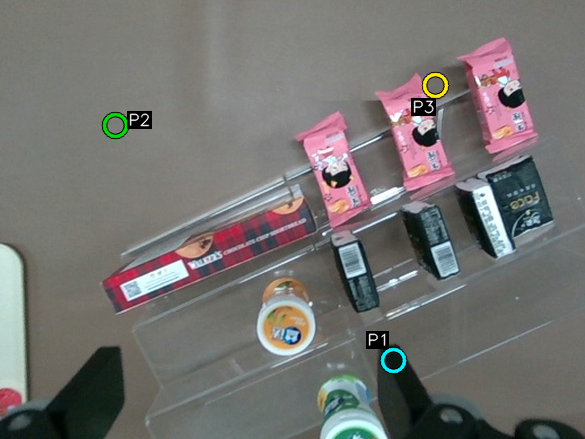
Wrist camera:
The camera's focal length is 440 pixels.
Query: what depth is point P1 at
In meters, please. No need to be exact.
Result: Seen from the camera, point P1 lies at a depth of 0.13 metres.
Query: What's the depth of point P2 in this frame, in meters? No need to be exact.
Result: Looking through the camera, point P2 is about 0.56 metres away.
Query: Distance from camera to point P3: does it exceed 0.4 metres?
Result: Yes
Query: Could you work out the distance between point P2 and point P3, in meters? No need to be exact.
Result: The real-world distance between point P2 and point P3 is approximately 0.42 metres.
